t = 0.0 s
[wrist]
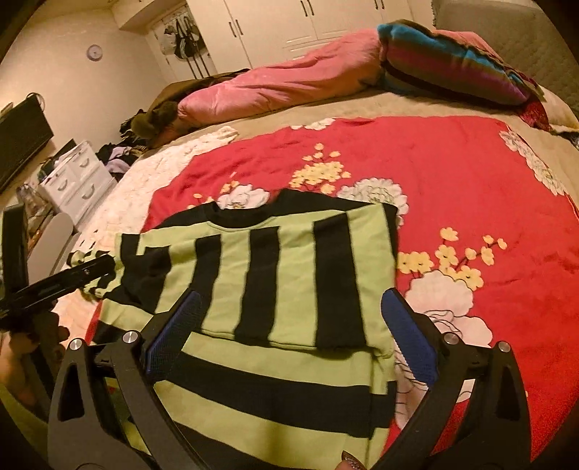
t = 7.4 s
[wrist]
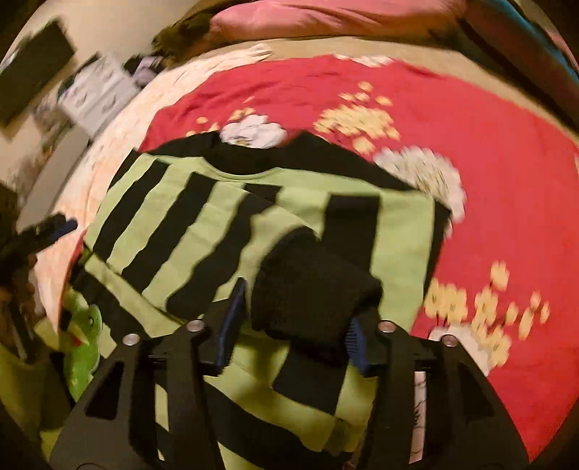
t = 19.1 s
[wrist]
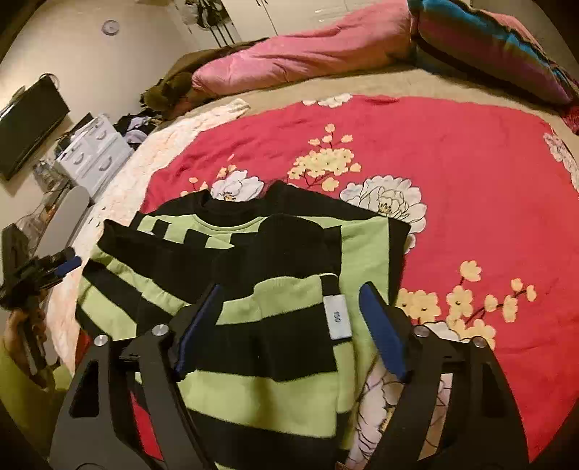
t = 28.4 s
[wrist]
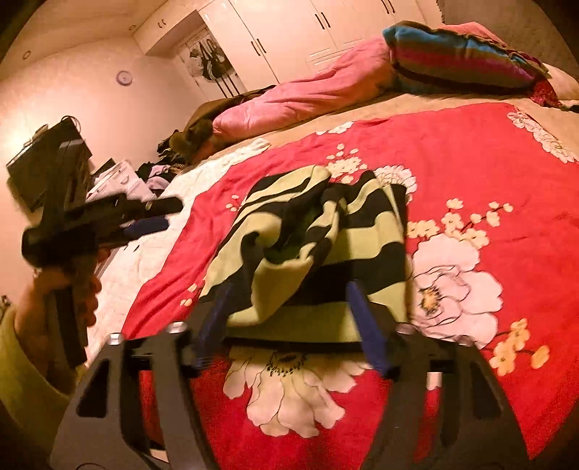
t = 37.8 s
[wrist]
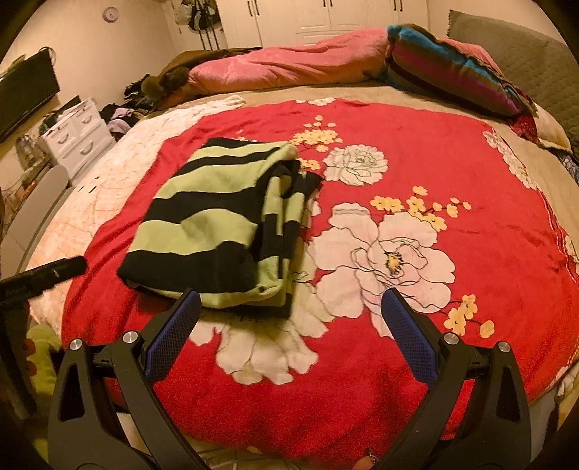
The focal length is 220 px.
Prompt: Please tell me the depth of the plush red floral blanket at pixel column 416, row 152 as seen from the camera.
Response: roughly 33.7 cm

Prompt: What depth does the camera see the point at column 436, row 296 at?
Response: roughly 17.2 cm

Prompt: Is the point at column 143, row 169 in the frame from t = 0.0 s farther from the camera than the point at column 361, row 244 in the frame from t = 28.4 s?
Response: yes

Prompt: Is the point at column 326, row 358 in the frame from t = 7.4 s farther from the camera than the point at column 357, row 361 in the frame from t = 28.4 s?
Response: no

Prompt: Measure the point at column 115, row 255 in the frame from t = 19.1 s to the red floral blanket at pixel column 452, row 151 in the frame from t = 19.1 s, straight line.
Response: roughly 49.3 cm

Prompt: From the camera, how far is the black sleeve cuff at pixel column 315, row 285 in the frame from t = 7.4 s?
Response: roughly 10.5 cm

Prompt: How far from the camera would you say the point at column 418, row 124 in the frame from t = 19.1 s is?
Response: roughly 27.7 cm

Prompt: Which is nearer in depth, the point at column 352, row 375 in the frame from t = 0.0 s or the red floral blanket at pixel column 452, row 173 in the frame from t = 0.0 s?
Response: the point at column 352, row 375 in the frame from t = 0.0 s

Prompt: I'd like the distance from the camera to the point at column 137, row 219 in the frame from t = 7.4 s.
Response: roughly 22.1 cm

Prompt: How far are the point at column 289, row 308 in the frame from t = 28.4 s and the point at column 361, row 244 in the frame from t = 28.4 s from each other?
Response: roughly 9.3 cm

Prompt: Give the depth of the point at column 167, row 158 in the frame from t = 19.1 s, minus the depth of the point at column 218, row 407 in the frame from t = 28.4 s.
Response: 38.8 cm

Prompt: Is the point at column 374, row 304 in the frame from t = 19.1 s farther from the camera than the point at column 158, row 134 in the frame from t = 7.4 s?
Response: no

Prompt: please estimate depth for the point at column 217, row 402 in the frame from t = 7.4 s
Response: roughly 12.4 cm

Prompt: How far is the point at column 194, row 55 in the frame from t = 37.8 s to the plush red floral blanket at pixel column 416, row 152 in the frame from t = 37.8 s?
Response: roughly 115.3 cm

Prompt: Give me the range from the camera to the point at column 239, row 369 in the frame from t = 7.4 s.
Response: roughly 13.5 cm

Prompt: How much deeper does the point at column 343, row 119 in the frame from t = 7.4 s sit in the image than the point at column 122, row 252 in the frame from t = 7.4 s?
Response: roughly 3.6 cm

